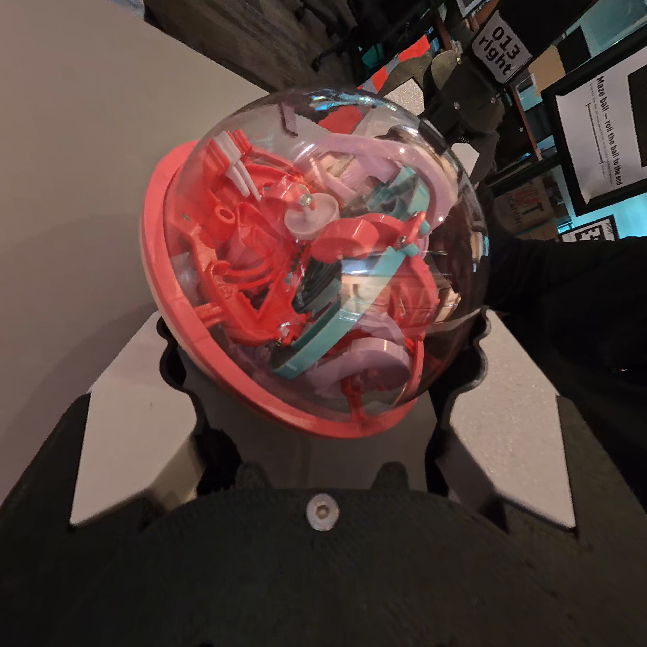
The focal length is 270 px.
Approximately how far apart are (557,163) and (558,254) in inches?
8.66

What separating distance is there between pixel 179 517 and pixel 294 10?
2.891 m

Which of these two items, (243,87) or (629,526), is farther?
(243,87)

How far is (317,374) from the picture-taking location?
0.302ft

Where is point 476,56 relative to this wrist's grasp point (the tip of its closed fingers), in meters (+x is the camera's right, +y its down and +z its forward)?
(0.121, -0.196, 0.063)

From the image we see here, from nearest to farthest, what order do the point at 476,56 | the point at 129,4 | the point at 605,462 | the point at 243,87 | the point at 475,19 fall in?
the point at 605,462 < the point at 476,56 < the point at 243,87 < the point at 129,4 < the point at 475,19

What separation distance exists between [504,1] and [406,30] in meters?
2.418

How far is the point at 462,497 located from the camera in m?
0.064

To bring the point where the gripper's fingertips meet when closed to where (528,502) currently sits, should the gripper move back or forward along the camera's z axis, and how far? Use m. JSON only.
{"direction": "back", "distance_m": 0.097}

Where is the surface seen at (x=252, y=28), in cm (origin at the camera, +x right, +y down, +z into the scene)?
(-39.4, -163.9, 150.7)

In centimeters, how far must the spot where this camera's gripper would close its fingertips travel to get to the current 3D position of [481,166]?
17.8

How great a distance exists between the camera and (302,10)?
73.87 inches

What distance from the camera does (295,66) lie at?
1706 mm

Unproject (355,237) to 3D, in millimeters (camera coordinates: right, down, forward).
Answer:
(10, -28, 88)

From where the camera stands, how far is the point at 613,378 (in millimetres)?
324

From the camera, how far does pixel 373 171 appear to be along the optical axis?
3.88 inches

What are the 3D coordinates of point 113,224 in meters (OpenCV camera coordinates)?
(-0.132, -0.062, 0.170)

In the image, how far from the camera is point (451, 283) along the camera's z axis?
0.100 metres

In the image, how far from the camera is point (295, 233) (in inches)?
3.65

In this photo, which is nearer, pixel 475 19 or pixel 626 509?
pixel 626 509

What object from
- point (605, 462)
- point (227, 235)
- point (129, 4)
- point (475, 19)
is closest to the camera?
point (605, 462)

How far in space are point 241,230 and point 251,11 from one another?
7.512 ft

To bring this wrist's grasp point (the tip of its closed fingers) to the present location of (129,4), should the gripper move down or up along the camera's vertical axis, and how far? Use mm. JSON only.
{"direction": "up", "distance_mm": 555}

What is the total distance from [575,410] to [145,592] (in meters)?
0.100

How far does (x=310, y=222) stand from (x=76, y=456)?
0.088 meters

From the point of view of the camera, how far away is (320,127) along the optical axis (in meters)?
0.101

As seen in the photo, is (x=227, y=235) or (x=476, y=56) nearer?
(x=227, y=235)
